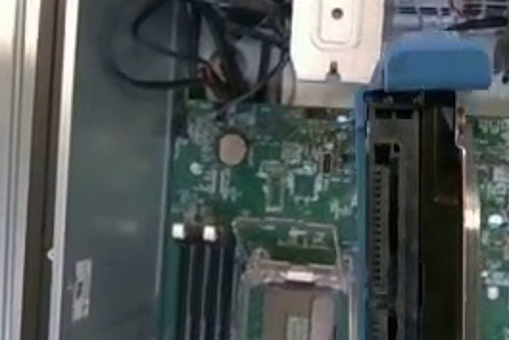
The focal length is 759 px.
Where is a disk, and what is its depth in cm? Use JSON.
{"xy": [413, 298], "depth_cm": 11.1}
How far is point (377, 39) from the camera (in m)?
0.40
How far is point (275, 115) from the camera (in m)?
0.49
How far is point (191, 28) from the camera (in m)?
0.51
